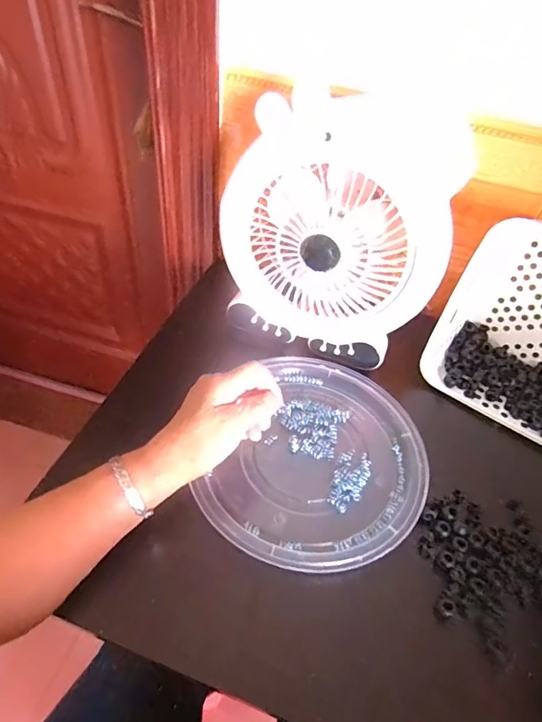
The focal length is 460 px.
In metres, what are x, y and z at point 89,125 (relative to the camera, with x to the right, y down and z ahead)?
(-0.322, -0.417, 0.809)

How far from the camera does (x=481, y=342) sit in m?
0.58

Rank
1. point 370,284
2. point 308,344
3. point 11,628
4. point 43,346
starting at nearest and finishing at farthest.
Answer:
1. point 11,628
2. point 370,284
3. point 308,344
4. point 43,346

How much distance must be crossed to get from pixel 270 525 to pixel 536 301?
0.41m

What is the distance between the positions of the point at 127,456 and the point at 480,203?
47.6cm

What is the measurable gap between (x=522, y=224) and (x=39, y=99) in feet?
2.65

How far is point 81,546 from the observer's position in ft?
1.12

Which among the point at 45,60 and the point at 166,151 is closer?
the point at 166,151

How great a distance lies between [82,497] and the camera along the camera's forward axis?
34.7cm

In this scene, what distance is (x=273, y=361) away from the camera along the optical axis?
542 mm

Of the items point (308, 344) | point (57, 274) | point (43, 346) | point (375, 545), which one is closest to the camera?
point (375, 545)

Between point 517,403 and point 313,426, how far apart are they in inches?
9.86

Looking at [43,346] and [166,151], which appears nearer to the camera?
[166,151]

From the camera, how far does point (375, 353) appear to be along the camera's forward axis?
536 millimetres

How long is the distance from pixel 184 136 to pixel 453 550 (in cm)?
55.6

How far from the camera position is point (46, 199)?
3.350 feet

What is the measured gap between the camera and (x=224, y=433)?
362 millimetres

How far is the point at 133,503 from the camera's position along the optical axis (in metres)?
0.35

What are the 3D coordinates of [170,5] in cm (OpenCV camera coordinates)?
(-10.5, -37.3, 47.9)

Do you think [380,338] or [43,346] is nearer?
[380,338]

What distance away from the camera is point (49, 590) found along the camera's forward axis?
33.3 centimetres

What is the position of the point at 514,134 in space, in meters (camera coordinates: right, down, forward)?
(0.263, -0.245, 0.493)

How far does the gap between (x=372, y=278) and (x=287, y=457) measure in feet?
0.69
